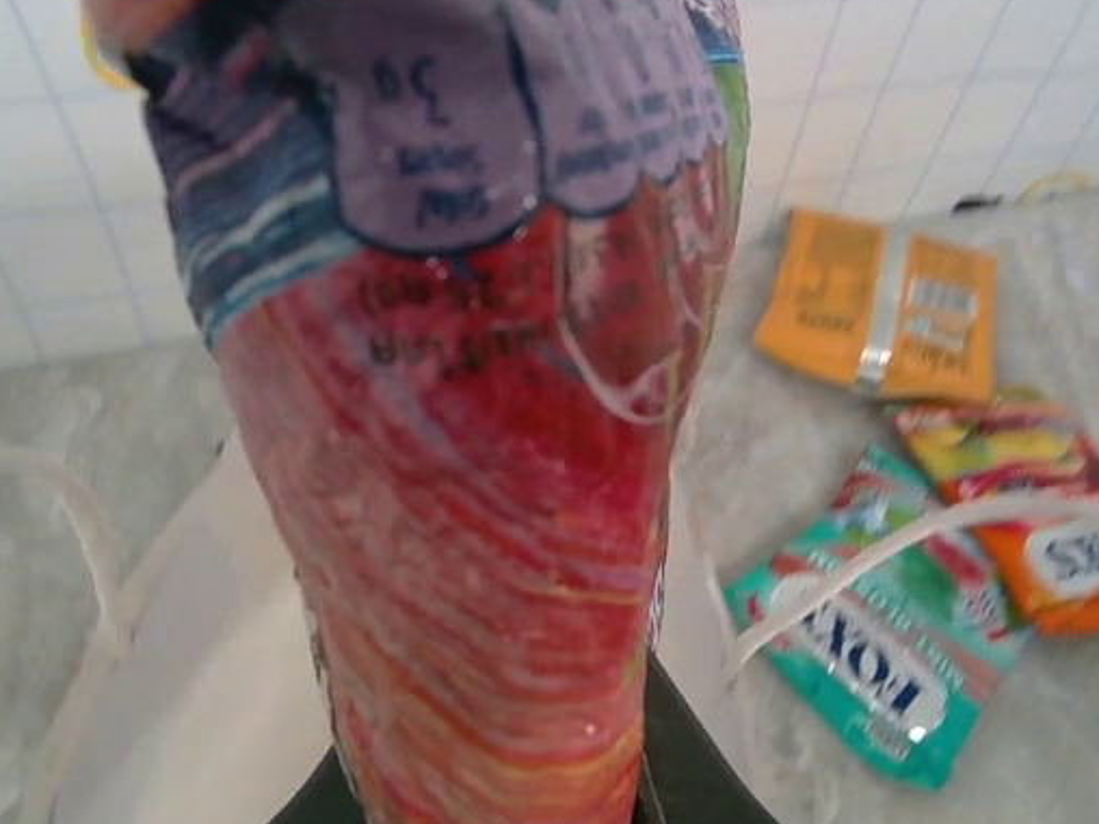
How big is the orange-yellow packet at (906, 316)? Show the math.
True size ≈ 14.8 cm
Edge pixels: (776, 284), (994, 339)
Apparent size = √((994 − 776)² + (339 − 284)²) = 225 px
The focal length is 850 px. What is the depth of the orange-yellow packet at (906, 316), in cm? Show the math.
Distance from the camera = focal length × true size ÷ apparent size = 850 × 14.8 ÷ 225 = 55.9 cm
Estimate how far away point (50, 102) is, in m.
0.48
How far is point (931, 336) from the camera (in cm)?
56.8
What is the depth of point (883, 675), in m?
0.43
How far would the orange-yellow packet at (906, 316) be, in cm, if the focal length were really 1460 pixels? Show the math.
Distance from the camera = focal length × true size ÷ apparent size = 1460 × 14.8 ÷ 225 = 96.0 cm
